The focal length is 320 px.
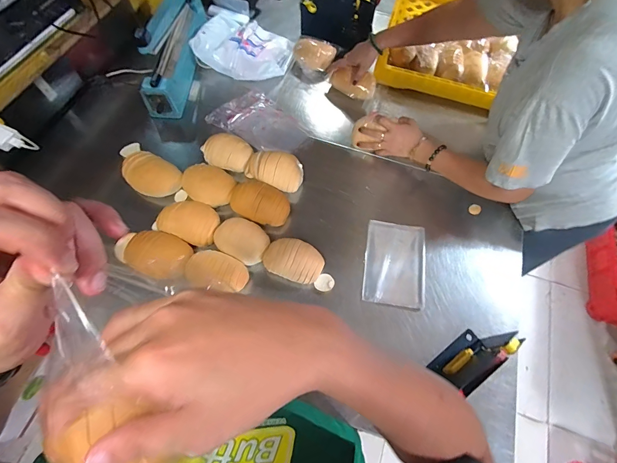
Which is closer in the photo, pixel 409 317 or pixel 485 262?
pixel 409 317

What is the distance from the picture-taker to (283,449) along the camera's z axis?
11.42 inches

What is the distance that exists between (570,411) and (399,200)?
1081mm

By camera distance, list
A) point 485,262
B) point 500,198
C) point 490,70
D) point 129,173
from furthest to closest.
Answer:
point 485,262
point 490,70
point 129,173
point 500,198

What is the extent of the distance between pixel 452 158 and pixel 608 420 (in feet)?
4.029

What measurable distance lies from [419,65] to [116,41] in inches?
34.37

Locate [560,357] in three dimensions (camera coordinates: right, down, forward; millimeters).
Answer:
(985, 490, 1228)

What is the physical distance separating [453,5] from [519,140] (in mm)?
384

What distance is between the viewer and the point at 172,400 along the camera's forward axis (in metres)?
0.162

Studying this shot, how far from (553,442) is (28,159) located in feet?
5.960

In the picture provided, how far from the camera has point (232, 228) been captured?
65.7cm

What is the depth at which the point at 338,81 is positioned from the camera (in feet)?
2.865

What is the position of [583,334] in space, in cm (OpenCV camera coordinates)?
(111.9, 41.8, 126.9)

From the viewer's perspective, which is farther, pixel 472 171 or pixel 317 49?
pixel 317 49

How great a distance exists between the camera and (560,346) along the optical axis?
1240 millimetres

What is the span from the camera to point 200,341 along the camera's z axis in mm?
168

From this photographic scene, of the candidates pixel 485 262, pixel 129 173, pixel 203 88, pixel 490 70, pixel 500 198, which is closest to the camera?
pixel 500 198

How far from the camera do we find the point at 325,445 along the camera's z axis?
304 mm

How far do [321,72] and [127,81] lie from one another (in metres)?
0.548

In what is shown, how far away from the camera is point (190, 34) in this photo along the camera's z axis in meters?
0.883

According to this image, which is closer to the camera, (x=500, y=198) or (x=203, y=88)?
(x=500, y=198)

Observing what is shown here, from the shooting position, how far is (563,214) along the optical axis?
0.647 m

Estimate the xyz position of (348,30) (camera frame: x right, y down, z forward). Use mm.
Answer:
(117, -590, 906)
